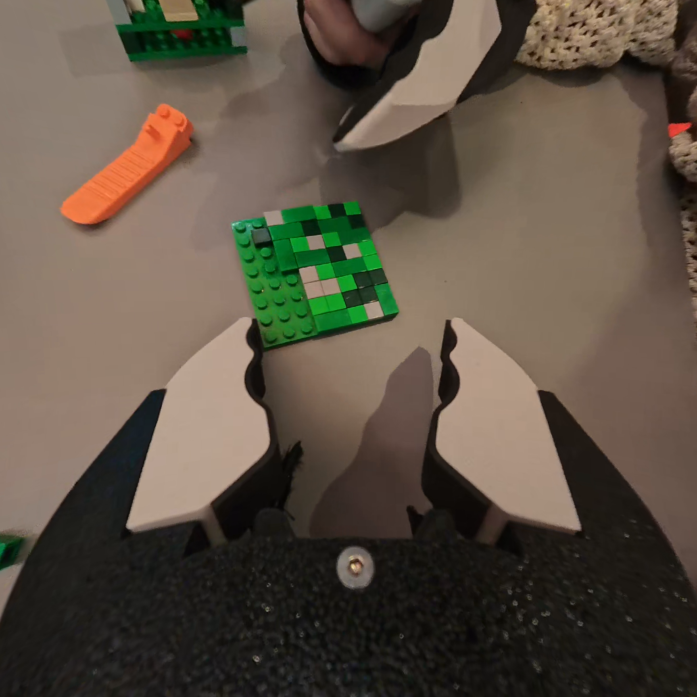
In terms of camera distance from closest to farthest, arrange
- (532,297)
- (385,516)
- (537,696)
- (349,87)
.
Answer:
1. (537,696)
2. (385,516)
3. (532,297)
4. (349,87)

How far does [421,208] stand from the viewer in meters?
0.18

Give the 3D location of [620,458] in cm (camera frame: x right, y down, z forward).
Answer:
(13.3, 5.3, 15.8)

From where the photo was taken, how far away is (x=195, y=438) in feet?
0.25

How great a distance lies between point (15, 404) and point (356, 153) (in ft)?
0.63

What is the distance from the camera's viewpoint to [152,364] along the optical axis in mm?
133

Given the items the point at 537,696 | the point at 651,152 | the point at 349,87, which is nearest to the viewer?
the point at 537,696

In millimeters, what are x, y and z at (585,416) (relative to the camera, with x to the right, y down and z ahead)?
(118, 33, 161)

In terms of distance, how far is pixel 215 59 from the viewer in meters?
0.18

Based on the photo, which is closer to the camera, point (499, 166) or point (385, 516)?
point (385, 516)

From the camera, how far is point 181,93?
6.82 inches

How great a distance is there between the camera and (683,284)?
200mm

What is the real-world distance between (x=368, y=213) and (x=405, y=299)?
2.05 inches

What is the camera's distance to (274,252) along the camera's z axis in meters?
0.15

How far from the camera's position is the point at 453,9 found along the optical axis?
11.0 cm

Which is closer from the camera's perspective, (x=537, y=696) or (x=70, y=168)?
(x=537, y=696)

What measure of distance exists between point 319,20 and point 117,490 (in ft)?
0.71

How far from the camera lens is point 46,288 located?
0.13 metres

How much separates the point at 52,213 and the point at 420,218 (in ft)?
0.57

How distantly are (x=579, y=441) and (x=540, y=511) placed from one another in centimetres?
2.4

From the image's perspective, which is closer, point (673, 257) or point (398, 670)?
point (398, 670)

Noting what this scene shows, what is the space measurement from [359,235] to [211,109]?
10.9cm

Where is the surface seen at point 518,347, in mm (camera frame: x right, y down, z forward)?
(88, -1, 166)
